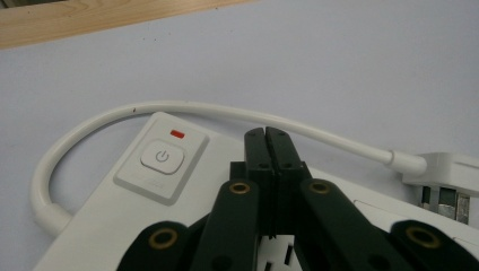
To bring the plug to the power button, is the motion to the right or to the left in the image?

left

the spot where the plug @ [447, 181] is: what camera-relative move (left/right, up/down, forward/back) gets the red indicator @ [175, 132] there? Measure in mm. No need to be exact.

130 right / 23 down / 2 back

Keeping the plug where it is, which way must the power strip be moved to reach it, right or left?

right

